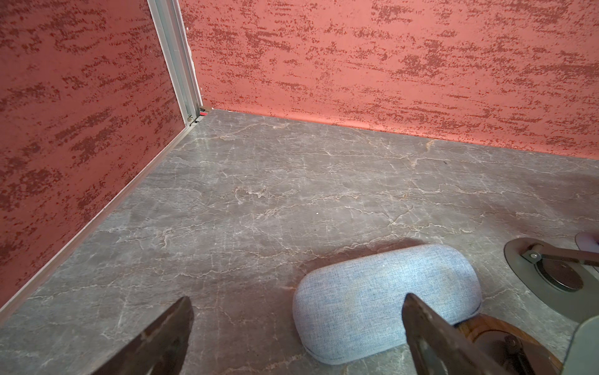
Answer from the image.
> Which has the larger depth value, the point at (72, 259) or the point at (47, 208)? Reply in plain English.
Of the pair the point at (72, 259) and the point at (47, 208), the one farther out is the point at (47, 208).
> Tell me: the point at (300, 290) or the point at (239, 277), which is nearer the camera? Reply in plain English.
Looking at the point at (300, 290) and the point at (239, 277), the camera sits closer to the point at (300, 290).
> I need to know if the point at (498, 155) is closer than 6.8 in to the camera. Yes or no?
no
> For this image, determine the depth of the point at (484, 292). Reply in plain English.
The point at (484, 292) sits 8.0 in from the camera.
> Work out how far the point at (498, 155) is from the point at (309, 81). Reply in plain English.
As the crow flies, the point at (498, 155) to the point at (309, 81) is 14.1 in.
